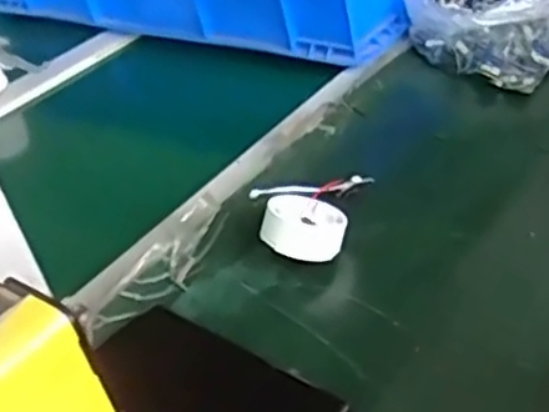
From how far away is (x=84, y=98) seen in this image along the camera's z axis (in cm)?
98.7

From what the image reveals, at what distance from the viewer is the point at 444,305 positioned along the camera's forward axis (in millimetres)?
466

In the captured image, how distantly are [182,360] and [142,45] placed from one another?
0.542 metres

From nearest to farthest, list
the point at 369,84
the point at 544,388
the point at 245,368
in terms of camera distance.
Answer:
the point at 544,388 → the point at 245,368 → the point at 369,84

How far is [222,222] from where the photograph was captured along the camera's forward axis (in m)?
0.563

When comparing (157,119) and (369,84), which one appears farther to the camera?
(157,119)

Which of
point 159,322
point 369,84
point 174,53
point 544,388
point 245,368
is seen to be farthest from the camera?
point 174,53

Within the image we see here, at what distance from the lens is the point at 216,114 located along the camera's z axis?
90.9 cm

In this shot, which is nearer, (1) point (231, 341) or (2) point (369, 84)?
(1) point (231, 341)

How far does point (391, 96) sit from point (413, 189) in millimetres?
133

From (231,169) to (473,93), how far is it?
23.1 centimetres

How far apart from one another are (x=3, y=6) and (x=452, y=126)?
66.4 cm

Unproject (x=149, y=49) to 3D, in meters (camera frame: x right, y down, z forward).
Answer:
(-0.143, -0.185, 0.927)

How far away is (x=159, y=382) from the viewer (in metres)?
0.468

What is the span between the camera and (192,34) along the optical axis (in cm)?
84.7

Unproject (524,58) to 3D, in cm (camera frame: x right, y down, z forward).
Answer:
(22.9, -13.7, 66.9)

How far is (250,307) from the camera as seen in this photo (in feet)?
1.646

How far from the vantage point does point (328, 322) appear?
48.1cm

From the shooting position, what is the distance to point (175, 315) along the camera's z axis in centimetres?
50.5

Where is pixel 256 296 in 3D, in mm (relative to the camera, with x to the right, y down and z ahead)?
(-10, 59, 510)

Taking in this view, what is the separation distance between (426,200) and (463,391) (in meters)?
0.183

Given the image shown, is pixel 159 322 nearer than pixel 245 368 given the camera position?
No

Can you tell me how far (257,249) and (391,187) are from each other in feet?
0.390
